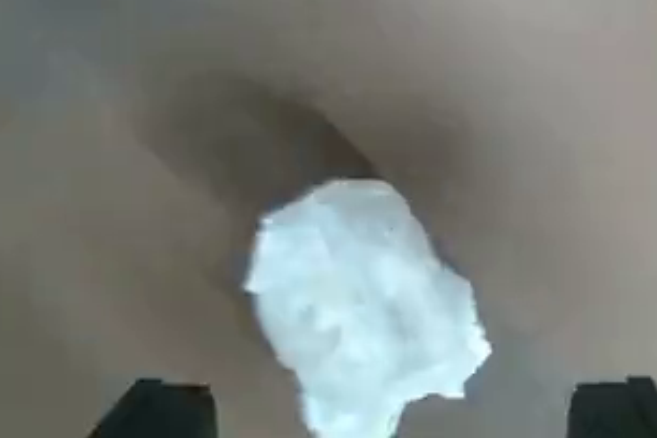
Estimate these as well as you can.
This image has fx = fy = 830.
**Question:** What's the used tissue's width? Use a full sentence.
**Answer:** The real width of the used tissue is roughly 6.2 centimeters.

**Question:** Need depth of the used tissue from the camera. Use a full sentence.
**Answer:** The used tissue sits 26.0 centimeters from the camera.

